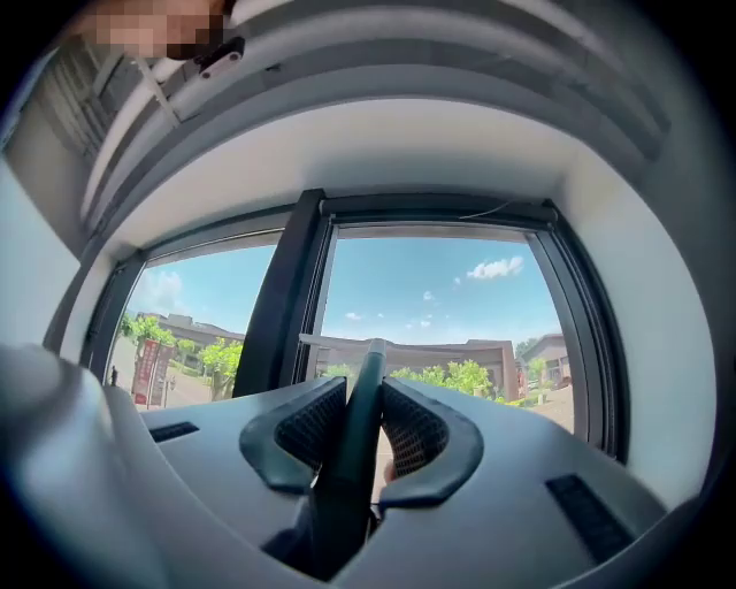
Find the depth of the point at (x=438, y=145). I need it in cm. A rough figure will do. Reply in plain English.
The camera is separated from the point at (x=438, y=145) by 39 cm.
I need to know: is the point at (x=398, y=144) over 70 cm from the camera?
no
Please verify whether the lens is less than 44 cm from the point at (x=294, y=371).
yes
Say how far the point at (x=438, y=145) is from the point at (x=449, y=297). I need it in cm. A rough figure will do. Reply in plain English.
As the crow flies, the point at (x=438, y=145) to the point at (x=449, y=297) is 44 cm.
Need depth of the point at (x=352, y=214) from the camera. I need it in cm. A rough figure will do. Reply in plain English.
The point at (x=352, y=214) sits 50 cm from the camera.
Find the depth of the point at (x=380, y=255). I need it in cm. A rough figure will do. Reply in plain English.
In camera coordinates, the point at (x=380, y=255) has a depth of 51 cm.
